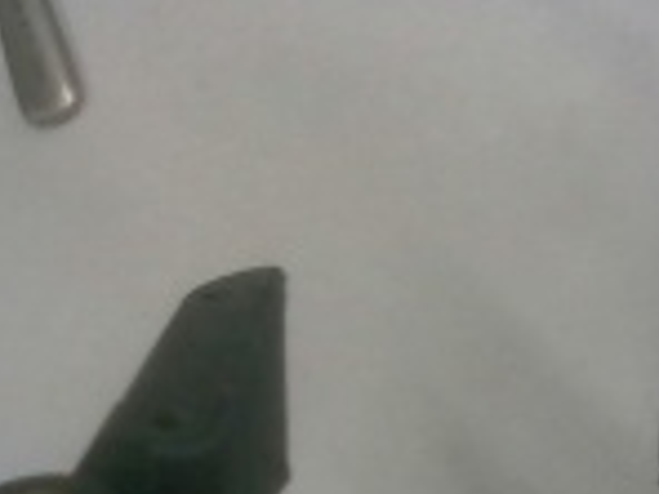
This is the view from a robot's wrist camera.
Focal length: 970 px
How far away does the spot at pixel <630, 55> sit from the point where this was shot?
The camera is separated from the spot at pixel <630, 55> by 0.186m.

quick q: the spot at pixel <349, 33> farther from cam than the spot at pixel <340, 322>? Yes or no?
yes

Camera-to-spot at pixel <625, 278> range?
The camera is separated from the spot at pixel <625, 278> by 0.163m.

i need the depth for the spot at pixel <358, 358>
From where the picture was taken, the spot at pixel <358, 358> is about 0.164m away.

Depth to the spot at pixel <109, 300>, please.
Judging by eye, the spot at pixel <109, 300> is 0.179m from the camera.

